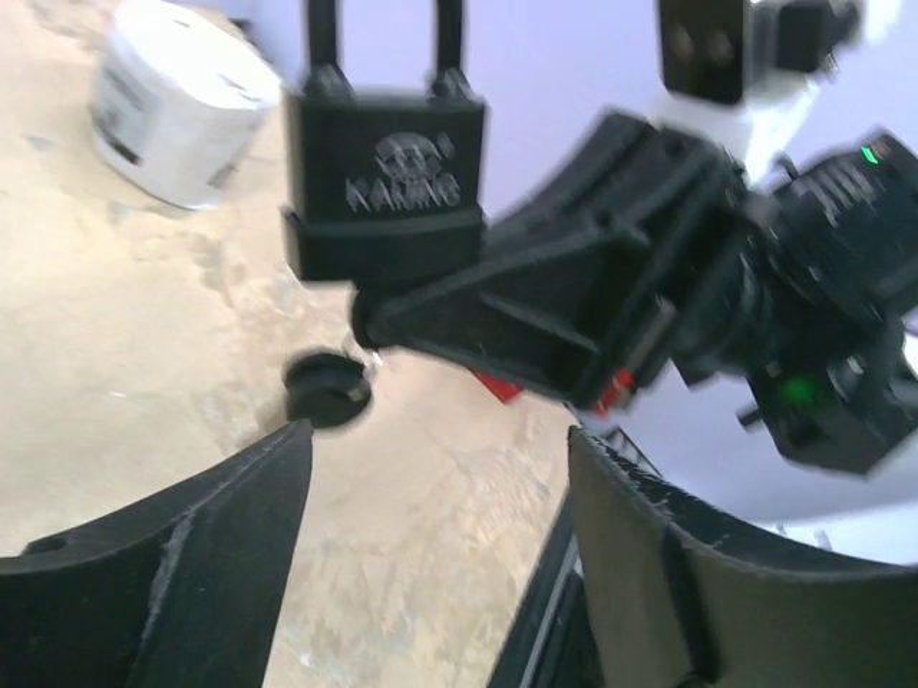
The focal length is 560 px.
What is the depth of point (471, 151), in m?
0.153
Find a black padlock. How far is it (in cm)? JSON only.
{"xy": [383, 211], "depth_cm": 14.7}
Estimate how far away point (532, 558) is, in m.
0.520
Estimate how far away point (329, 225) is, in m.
0.142
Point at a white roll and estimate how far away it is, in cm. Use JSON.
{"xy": [182, 93], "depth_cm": 38.9}
